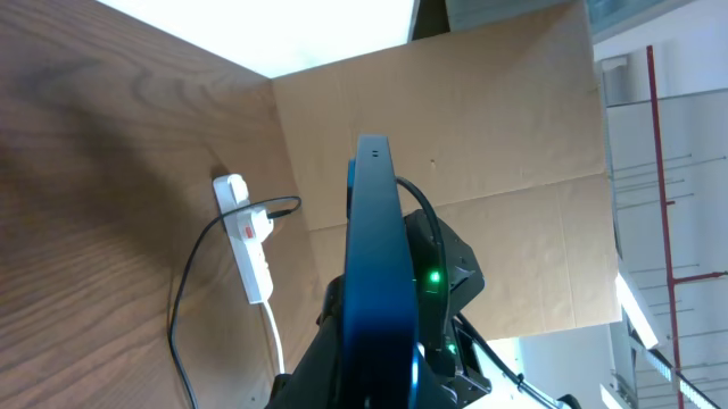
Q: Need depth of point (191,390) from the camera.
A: roughly 400 millimetres
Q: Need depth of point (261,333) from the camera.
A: roughly 599 millimetres
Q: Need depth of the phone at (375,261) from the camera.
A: roughly 79 millimetres
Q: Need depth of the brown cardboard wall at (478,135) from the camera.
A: roughly 909 millimetres
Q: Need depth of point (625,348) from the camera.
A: roughly 3198 millimetres
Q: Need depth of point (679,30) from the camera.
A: roughly 2246 millimetres
